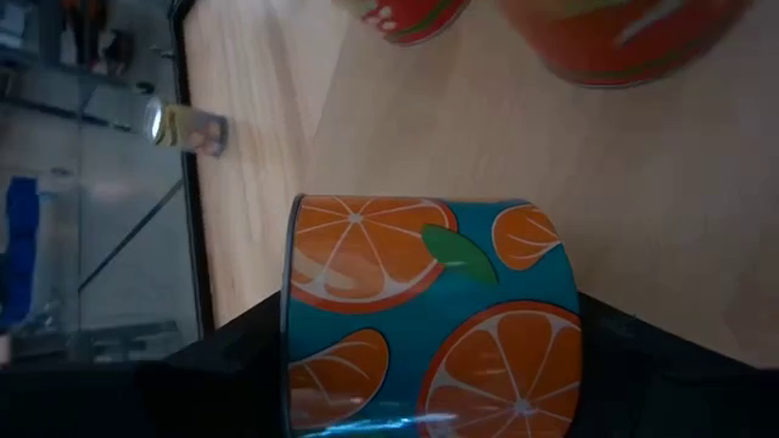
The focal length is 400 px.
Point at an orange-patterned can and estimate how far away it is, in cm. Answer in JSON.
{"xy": [433, 318], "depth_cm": 7.3}
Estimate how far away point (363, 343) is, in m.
0.070
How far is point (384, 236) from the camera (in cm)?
8.0
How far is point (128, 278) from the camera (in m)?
3.346
